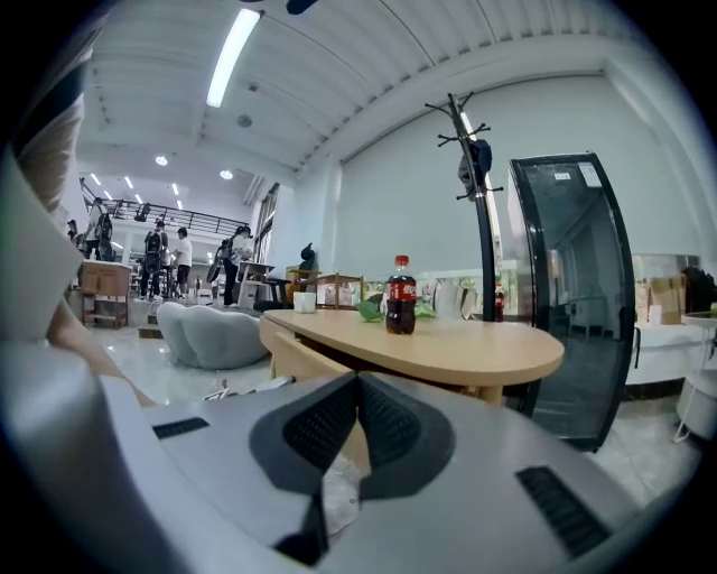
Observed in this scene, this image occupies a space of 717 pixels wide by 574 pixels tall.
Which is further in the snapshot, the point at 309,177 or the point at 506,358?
the point at 309,177

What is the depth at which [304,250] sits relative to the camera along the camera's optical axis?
2.075 m

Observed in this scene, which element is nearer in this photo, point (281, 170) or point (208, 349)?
point (208, 349)

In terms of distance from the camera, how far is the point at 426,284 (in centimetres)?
115.7

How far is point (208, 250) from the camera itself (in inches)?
221.76

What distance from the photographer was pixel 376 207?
171.1cm

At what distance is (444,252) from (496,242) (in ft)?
1.260

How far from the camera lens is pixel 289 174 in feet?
9.054

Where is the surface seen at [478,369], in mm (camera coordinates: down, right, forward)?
(79, 113, 135)

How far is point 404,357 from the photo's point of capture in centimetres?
18.5

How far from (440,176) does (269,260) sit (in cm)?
368.3

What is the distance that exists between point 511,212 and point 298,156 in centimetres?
324.9

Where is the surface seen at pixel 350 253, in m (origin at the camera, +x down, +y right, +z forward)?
(-0.396, -0.137, 1.949)

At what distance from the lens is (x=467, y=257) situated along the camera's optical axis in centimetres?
107.6

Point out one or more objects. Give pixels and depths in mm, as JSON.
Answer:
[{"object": "table", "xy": [448, 350], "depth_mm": 207}]

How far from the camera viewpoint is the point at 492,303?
0.560m

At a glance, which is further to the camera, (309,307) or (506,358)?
(309,307)

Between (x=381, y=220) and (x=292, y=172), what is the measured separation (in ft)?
8.139
